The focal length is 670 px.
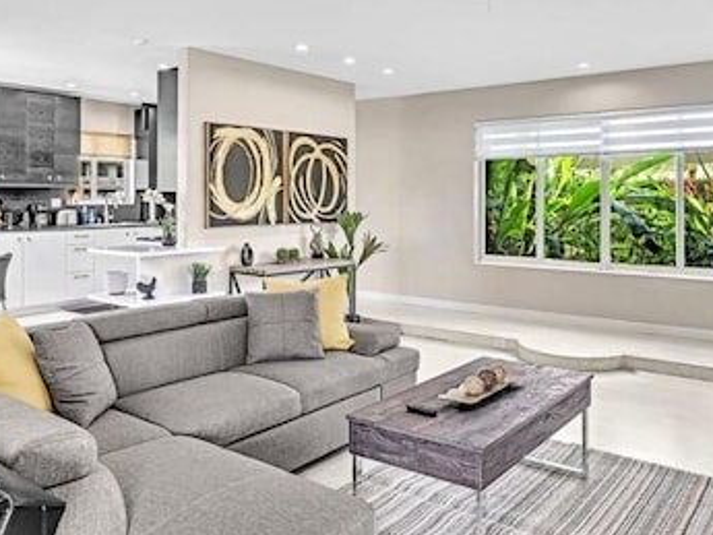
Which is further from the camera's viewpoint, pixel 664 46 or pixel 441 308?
pixel 441 308

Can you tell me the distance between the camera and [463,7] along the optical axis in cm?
426

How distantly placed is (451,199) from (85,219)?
4.49m

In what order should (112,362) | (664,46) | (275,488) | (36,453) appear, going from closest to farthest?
(36,453) < (275,488) < (112,362) < (664,46)

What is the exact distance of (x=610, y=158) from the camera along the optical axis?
21.7 feet

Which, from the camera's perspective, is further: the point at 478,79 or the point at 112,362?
the point at 478,79

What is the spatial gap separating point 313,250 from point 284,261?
491 mm

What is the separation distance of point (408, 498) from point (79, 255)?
5955 millimetres

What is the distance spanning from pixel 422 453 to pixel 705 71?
5037 millimetres

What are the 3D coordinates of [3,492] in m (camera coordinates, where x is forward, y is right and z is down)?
(1.32, -0.67, 0.42)

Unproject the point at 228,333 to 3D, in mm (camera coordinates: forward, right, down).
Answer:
(3818, -714, 362)

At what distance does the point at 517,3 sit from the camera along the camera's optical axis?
4.16 m

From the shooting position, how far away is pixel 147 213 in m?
9.08

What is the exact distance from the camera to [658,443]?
3.89 m

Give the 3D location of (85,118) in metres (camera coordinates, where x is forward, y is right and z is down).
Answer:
(8.67, -3.50, -1.94)

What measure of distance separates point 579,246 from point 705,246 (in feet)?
3.95

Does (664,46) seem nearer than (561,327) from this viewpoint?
Yes

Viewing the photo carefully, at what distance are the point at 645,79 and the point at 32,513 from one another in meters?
6.35

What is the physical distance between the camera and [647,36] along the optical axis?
4970mm

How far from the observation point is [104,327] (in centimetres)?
333

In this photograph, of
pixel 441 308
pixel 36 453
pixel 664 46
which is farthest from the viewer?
pixel 441 308

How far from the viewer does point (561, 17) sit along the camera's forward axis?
4476 mm

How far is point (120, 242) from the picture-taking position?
8.22 m
